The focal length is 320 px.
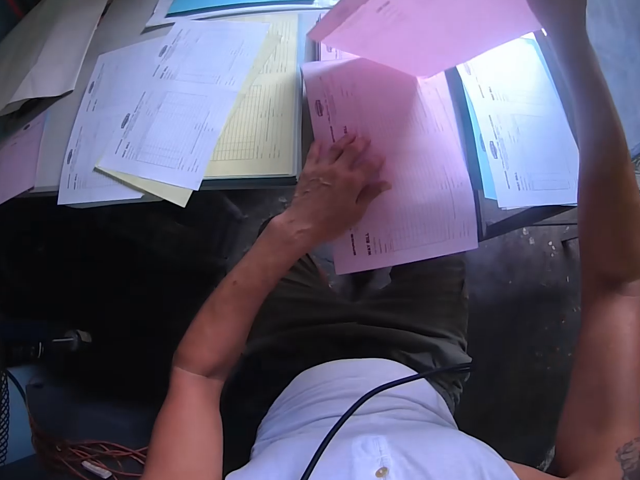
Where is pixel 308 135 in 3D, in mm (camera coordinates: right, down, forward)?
(-17, -159, 463)

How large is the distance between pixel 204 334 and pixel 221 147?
0.268 m

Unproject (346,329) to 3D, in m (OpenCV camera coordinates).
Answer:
(0.046, 0.156, 0.534)

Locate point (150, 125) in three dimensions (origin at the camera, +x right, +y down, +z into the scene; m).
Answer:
(-0.286, -0.189, 0.452)

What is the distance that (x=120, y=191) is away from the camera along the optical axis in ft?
1.411

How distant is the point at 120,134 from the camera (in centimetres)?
44.9

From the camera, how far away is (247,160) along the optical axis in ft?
1.441

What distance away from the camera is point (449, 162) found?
1.404 feet

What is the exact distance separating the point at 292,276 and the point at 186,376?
364mm

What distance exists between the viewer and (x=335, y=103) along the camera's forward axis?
18.03 inches

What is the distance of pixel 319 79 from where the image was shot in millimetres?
466

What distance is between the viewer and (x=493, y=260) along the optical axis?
113.0cm

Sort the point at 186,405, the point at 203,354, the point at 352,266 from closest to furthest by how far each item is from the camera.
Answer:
1. the point at 186,405
2. the point at 203,354
3. the point at 352,266

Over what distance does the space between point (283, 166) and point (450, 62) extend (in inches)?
11.46

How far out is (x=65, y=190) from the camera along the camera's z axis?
0.438m

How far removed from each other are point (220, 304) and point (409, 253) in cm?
25.5

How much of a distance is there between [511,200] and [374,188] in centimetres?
22.0

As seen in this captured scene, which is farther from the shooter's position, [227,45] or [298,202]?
[227,45]

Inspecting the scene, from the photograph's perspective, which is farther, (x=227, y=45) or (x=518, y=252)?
(x=518, y=252)

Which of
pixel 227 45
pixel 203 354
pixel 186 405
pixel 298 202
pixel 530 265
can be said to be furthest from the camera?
pixel 530 265

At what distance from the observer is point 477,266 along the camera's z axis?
1133mm

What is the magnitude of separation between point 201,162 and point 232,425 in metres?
0.430
